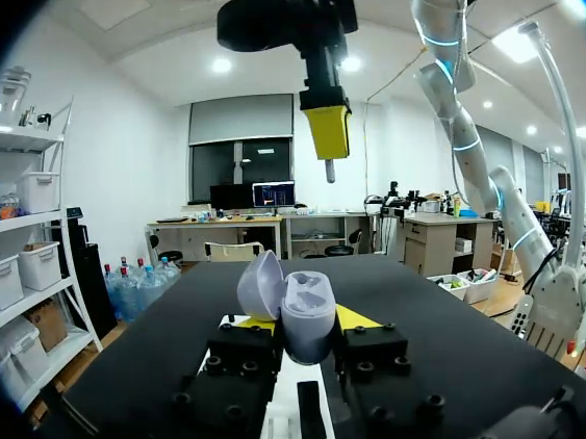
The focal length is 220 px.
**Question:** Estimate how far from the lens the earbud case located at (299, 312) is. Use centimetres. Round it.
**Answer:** 9 centimetres

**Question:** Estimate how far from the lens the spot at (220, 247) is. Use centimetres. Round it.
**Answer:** 149 centimetres

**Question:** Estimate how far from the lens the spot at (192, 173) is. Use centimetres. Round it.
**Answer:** 305 centimetres

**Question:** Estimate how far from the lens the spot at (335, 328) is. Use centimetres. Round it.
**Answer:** 9 centimetres

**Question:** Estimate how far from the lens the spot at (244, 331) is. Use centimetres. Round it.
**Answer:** 8 centimetres

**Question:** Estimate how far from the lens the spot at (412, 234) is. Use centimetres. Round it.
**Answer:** 182 centimetres

